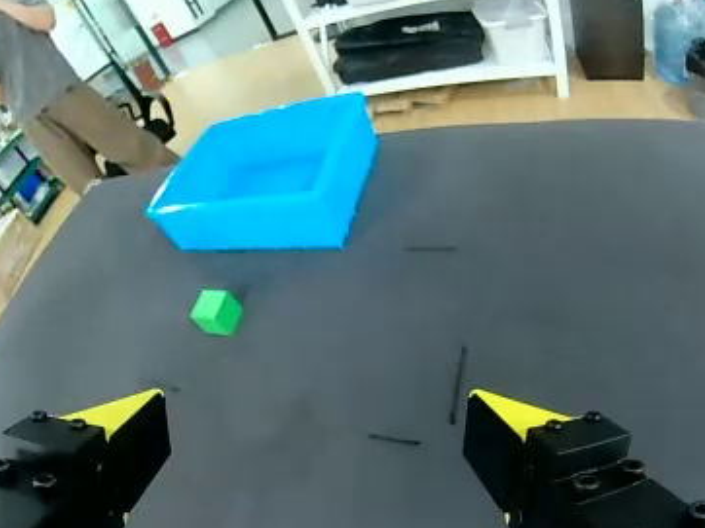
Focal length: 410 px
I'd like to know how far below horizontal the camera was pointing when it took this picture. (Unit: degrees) about 47 deg
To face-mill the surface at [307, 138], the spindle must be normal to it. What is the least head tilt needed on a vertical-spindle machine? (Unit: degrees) about 84 deg
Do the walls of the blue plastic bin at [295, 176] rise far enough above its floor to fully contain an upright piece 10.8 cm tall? no
